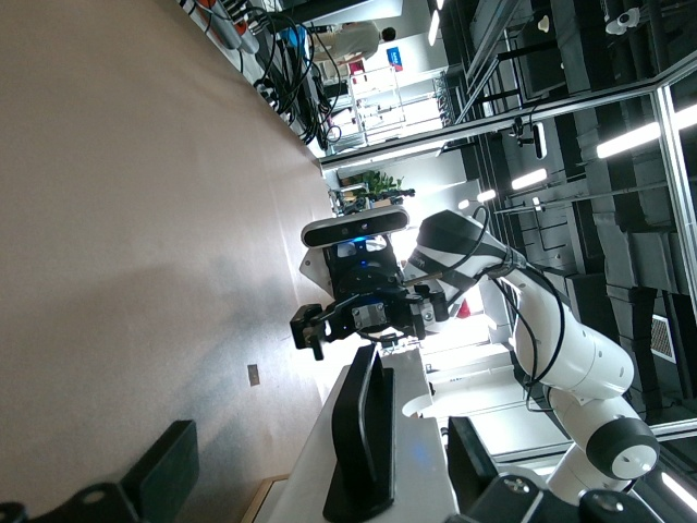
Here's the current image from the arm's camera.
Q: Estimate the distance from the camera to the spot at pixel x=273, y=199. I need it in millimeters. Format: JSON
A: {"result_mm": 758}
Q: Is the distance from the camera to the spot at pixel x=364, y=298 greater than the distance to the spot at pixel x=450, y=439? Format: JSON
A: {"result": true}
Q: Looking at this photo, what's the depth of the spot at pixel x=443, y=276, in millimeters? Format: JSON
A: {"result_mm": 560}
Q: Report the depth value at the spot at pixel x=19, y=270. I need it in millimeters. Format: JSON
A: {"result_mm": 216}
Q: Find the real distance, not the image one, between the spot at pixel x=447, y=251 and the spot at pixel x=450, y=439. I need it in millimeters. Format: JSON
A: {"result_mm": 437}
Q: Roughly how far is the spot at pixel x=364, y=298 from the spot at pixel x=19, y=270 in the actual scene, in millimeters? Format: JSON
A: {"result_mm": 286}
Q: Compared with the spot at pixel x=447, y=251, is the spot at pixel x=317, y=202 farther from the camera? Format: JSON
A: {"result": true}
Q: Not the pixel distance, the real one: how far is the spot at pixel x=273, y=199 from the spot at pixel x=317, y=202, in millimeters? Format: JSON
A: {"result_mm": 504}
